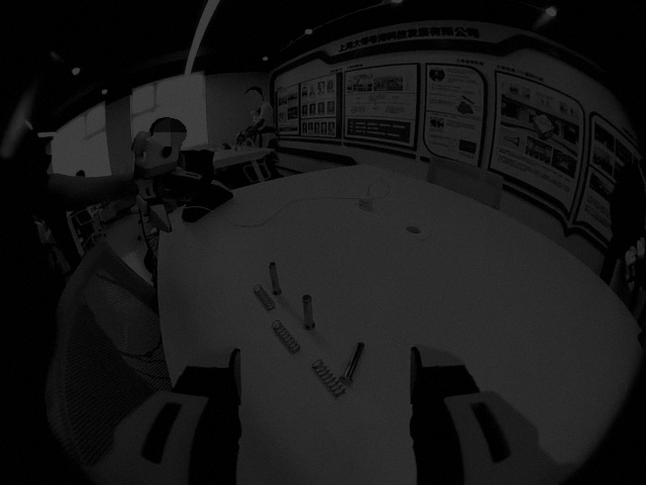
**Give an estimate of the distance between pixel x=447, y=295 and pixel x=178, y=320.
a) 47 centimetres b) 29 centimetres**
a)

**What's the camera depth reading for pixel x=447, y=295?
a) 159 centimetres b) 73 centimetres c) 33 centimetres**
c)

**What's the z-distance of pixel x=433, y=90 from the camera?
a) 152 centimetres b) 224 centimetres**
a)

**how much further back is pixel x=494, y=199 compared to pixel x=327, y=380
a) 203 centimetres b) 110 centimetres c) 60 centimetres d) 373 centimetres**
c)

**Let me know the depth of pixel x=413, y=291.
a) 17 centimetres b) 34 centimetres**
b)

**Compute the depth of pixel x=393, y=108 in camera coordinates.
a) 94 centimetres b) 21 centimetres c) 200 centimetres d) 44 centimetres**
c)

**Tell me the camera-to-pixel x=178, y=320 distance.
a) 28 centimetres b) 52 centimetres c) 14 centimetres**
a)

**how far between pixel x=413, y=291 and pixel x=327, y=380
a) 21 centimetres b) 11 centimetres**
a)

